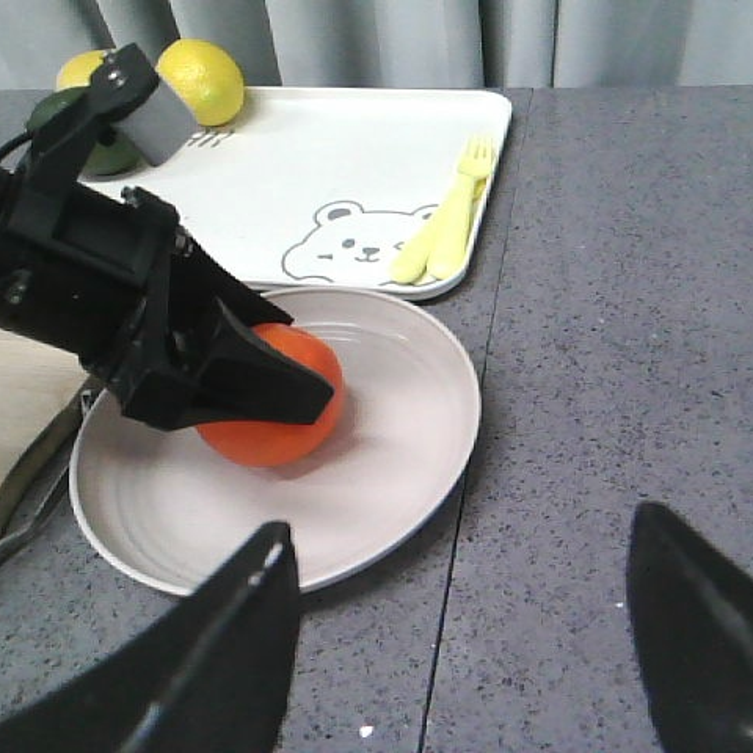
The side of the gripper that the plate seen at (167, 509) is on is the left.
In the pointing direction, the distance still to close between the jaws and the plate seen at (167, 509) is 22.3 centimeters.
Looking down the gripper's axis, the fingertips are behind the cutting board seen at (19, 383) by 30.3 centimeters.
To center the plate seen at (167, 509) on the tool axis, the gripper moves 14.0 centimeters to the left and 12.5 centimeters down.
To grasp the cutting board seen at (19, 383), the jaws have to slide left.
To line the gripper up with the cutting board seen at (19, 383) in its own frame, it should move 24.4 centimeters to the left and 9.3 centimeters down.
